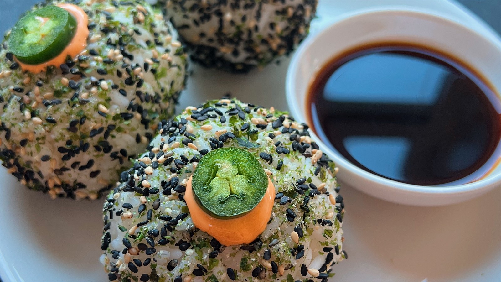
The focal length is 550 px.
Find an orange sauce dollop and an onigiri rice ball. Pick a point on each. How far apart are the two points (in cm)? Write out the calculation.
Orange sauce dollop: pixel (232, 225), depth ≈ 13.6 cm
Onigiri rice ball: pixel (193, 251), depth ≈ 14.5 cm
Offset in the image plane ≈ 1.3 cm
Depth offset = 14.5 − 13.6 = 0.9 cm
Total distance = √(offset in the image plane² + depth offset²) = √(1.3² + 0.9²) = 1.6 cm
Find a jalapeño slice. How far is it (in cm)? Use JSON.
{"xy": [228, 182], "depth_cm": 13.6}
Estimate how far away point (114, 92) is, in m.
0.175
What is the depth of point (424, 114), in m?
0.209
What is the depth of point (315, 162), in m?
0.165
